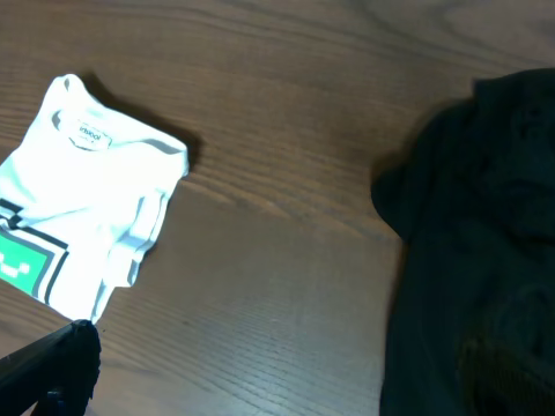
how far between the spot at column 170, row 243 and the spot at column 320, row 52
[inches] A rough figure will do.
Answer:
Roughly 10 inches.
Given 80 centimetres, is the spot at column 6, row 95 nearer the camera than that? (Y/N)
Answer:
Y.
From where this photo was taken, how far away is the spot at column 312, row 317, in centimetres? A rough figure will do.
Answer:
It's roughly 35 centimetres from the lens.
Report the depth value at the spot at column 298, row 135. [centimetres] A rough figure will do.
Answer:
It's roughly 39 centimetres from the lens.
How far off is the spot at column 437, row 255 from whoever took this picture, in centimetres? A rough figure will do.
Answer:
It's 34 centimetres away.
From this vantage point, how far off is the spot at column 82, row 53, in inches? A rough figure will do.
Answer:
It's about 18 inches away.
